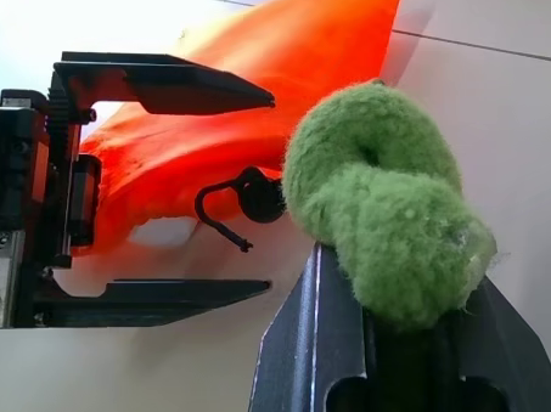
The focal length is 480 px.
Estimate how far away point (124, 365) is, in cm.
17.9
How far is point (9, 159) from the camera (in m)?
0.146
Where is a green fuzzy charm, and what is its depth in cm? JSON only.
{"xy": [371, 173], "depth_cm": 7.8}
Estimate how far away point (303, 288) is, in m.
0.069
